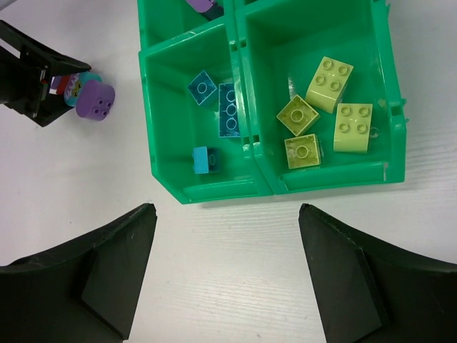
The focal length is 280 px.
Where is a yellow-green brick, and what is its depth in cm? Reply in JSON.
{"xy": [354, 117], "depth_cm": 26.7}
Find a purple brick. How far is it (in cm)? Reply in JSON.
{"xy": [96, 99], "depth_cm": 42.4}
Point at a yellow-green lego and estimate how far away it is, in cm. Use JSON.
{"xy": [329, 82], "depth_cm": 27.9}
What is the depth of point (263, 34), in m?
0.29
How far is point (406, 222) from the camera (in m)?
0.27
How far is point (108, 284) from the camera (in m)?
0.09
